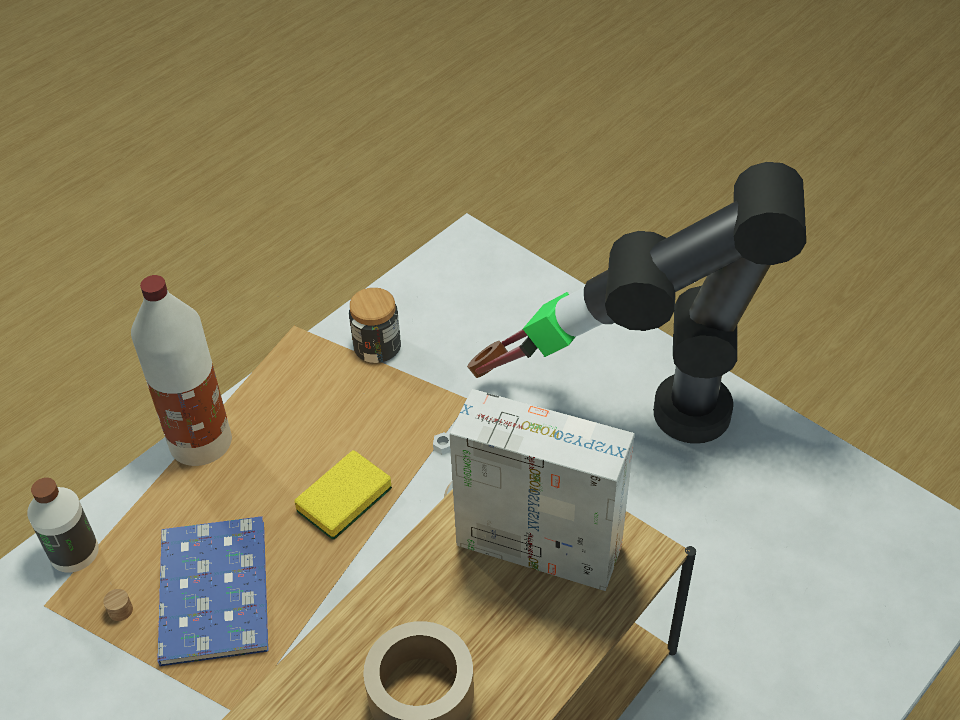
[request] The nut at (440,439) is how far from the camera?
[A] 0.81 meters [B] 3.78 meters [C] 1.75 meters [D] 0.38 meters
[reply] [C] 1.75 meters
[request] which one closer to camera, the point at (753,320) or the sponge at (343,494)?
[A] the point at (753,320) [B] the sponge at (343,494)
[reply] [B] the sponge at (343,494)
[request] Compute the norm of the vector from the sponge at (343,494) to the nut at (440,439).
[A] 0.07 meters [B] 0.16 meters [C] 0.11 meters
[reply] [B] 0.16 meters
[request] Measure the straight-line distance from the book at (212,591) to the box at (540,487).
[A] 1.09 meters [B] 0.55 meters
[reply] [B] 0.55 meters
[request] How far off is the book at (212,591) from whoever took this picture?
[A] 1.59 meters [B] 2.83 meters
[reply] [A] 1.59 meters
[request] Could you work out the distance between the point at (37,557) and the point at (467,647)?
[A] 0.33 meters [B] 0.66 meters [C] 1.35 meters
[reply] [B] 0.66 meters
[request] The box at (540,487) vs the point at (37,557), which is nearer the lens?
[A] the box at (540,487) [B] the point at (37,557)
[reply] [A] the box at (540,487)
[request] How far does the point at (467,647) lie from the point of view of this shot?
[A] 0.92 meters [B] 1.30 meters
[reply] [B] 1.30 meters
